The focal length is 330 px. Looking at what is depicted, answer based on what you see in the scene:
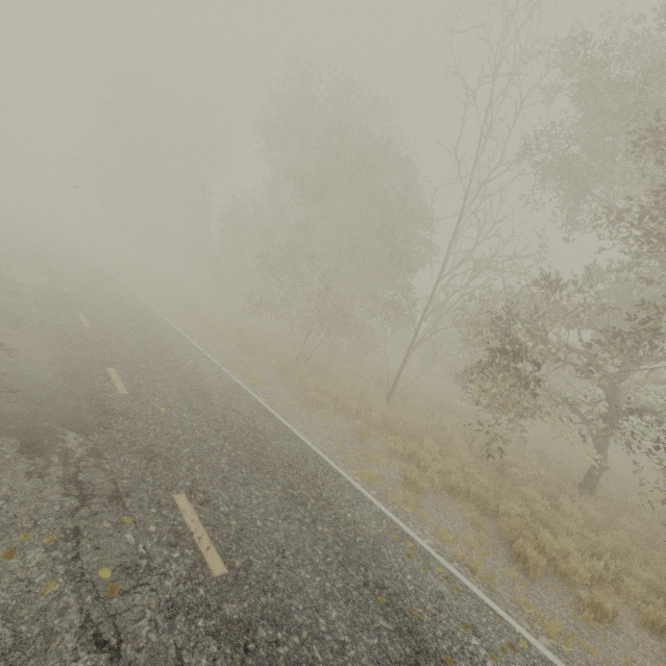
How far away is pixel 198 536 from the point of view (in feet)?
14.6

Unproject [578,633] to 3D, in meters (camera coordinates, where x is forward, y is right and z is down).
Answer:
(5.44, 4.00, 4.88)

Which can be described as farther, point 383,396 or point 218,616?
point 383,396

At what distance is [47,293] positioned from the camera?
1292cm

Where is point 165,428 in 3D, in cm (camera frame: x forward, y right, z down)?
(663, -334, 191)

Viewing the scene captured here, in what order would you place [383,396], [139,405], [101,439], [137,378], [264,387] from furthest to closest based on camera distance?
[383,396]
[264,387]
[137,378]
[139,405]
[101,439]

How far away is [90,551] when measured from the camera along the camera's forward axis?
377 cm

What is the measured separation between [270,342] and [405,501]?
43.6 feet

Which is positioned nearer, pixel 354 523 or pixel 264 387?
pixel 354 523

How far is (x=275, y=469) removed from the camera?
6612mm

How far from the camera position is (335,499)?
6349mm

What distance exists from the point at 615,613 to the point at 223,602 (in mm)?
6831

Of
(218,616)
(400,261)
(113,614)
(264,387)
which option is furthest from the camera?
(400,261)

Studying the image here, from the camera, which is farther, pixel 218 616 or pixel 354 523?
pixel 354 523

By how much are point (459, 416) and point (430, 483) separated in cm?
726

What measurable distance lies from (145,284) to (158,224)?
15180mm

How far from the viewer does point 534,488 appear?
10.2m

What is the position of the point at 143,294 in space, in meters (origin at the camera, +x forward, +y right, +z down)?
(20.38, -11.61, -2.36)

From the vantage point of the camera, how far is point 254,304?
1888 centimetres

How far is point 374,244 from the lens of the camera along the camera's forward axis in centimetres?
1686

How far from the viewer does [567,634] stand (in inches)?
208

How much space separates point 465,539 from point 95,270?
81.4 ft

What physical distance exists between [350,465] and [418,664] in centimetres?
457
